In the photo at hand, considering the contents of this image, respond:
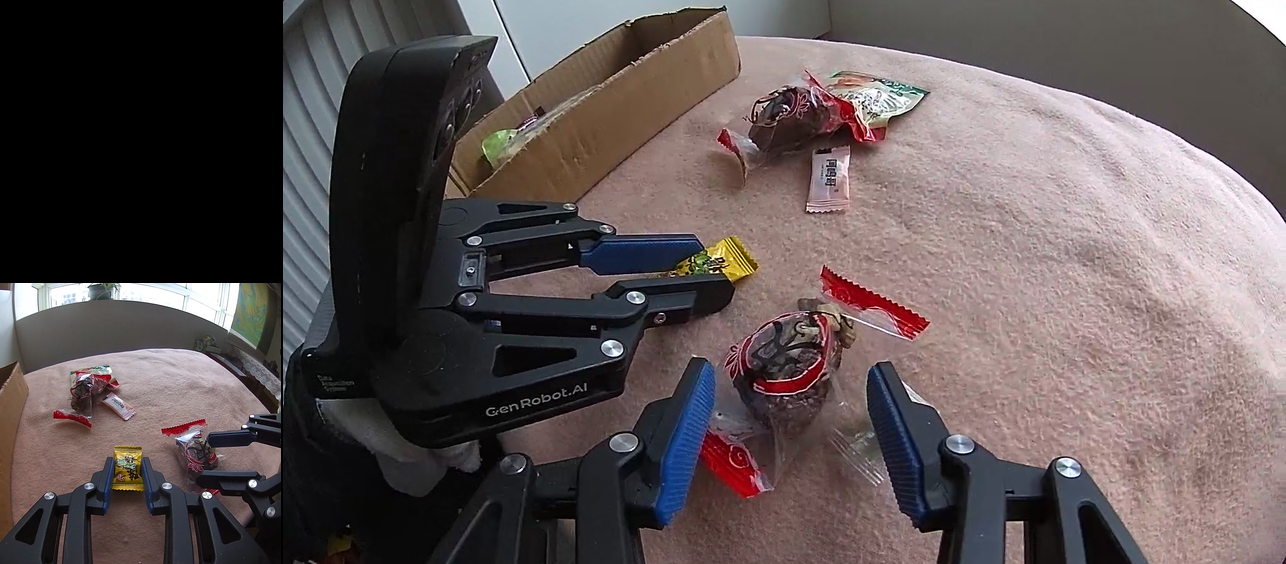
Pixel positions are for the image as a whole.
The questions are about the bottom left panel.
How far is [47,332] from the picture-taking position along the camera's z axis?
16.31 inches

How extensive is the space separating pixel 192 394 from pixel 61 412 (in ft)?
0.69

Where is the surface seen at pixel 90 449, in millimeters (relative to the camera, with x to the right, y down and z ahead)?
(-52, 27, 131)

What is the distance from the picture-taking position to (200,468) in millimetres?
106

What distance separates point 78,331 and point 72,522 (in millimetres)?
734

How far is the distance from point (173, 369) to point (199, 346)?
75.2 cm

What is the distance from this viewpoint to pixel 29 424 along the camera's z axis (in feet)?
0.45

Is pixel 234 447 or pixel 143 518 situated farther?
pixel 234 447

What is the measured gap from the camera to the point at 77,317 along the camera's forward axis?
437 mm

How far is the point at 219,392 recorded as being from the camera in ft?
0.78

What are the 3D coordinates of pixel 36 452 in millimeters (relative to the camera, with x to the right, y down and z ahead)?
(-118, 33, 115)

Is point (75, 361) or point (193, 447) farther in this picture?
point (75, 361)

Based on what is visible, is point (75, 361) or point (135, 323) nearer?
point (75, 361)

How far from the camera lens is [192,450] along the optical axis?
11.7cm

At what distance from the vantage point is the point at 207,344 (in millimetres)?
711

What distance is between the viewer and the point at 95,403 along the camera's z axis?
0.17 meters

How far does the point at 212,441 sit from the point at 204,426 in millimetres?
19
